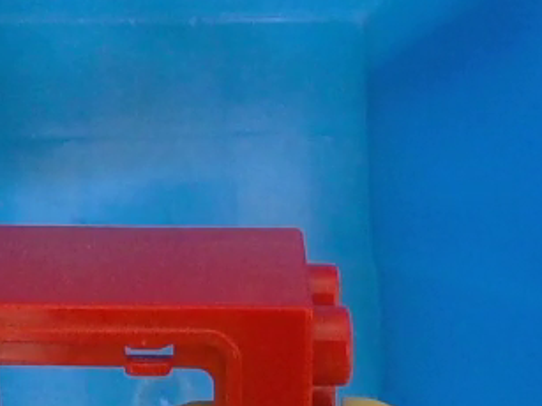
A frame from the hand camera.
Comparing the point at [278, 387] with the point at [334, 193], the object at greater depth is the point at [334, 193].
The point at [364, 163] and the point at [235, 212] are forty-one millimetres apart.
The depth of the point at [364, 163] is two hundred four millimetres.
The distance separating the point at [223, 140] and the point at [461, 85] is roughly seventy-six millimetres.
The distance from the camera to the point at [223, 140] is one hundred ninety-nine millimetres.
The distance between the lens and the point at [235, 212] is two hundred millimetres.
